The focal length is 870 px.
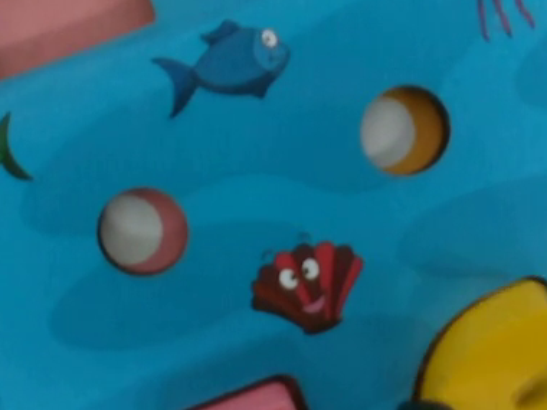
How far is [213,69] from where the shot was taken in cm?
12.2

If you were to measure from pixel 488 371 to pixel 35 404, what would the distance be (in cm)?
6.3

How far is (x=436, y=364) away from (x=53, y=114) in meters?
0.064

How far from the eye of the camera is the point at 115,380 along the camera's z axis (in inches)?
4.81

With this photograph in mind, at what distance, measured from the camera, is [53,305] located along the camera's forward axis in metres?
0.121

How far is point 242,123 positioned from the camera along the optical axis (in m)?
0.122

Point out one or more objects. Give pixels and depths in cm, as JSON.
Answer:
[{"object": "blue board", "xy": [218, 256], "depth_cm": 12.3}]

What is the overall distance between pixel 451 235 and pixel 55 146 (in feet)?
0.187

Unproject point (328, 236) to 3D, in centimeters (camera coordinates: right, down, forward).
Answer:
(0.8, 0.4, 12.4)

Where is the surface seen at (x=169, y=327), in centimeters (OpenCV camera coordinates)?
(-1.5, 1.7, 12.2)

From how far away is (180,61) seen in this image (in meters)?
0.121

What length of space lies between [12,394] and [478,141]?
7.5cm

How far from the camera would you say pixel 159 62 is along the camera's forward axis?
0.121m

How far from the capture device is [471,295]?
4.98 inches

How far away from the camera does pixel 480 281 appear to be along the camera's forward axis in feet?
0.415
